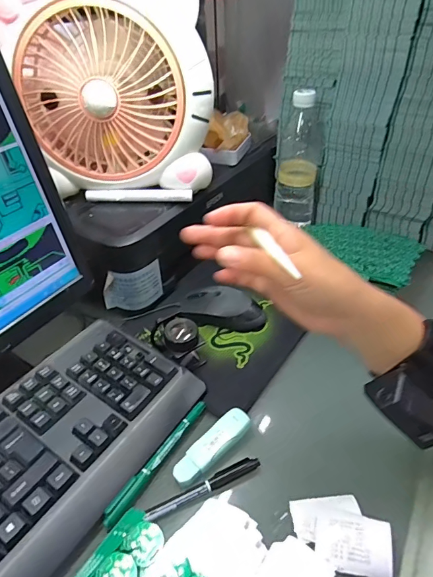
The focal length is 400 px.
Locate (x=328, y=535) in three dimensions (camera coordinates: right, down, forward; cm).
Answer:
(9.0, 19.8, 31.7)

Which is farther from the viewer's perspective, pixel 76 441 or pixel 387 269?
pixel 387 269

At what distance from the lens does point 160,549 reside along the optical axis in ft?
0.752

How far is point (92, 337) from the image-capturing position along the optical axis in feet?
1.511

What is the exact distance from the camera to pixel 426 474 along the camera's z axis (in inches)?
14.11

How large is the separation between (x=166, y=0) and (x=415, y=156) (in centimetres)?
39.2

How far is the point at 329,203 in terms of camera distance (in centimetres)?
68.3

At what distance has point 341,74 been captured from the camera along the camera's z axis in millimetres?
577

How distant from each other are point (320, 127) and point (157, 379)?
0.477m

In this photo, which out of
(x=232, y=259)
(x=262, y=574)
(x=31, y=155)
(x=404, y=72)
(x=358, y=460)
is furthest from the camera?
(x=404, y=72)

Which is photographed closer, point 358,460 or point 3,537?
point 3,537

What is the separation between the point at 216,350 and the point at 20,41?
41.5cm

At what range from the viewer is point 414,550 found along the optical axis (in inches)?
12.43

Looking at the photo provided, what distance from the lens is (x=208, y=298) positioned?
521 millimetres

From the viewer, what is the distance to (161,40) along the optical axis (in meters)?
0.447

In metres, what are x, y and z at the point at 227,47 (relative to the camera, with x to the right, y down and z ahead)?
(0.047, -1.032, 1.694)

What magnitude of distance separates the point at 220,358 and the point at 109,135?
309mm

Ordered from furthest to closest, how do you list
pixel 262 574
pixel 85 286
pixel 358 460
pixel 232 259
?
pixel 85 286 > pixel 358 460 > pixel 232 259 > pixel 262 574

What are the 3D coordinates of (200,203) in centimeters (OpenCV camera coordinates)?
(-2.2, -12.2, 56.7)

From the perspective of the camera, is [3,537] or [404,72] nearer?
[3,537]

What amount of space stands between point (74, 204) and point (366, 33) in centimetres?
45.4

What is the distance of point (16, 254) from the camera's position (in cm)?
40.4

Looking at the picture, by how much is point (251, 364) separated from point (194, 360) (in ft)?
0.225
